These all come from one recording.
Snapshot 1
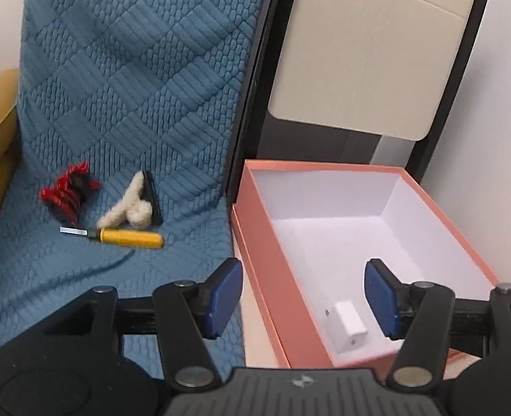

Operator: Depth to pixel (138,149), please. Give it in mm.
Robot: Around 559 mm.
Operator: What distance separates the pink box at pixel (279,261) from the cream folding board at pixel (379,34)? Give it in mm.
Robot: Roughly 364 mm in a straight line.
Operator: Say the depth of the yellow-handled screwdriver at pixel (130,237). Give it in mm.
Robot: Maybe 528 mm.
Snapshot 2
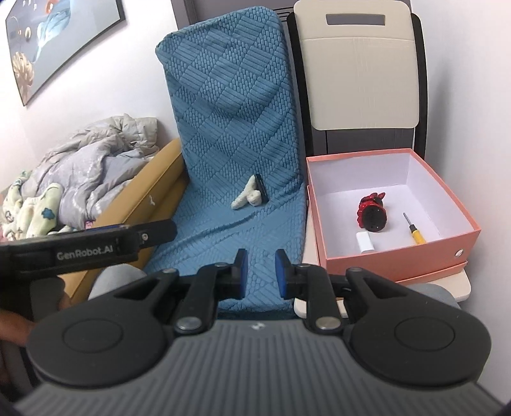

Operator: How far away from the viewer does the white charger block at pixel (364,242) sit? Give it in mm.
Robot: I'd say 409 mm.
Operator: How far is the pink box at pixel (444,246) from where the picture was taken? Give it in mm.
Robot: Roughly 294 mm.
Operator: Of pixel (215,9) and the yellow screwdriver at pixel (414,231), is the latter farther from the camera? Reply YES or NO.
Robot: NO
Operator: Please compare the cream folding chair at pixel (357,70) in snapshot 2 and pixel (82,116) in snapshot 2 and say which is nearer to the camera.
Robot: The closer one is the cream folding chair at pixel (357,70) in snapshot 2.
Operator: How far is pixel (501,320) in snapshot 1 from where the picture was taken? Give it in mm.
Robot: The camera is 75 mm from pixel (501,320) in snapshot 1.
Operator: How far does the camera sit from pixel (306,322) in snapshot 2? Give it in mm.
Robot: About 56 mm.
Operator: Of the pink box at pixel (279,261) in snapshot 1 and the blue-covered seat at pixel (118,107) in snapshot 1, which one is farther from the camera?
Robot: The blue-covered seat is further.
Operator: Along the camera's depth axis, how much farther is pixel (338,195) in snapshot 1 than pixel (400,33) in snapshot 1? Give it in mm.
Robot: Pixel (338,195) in snapshot 1 is farther by 166 mm.
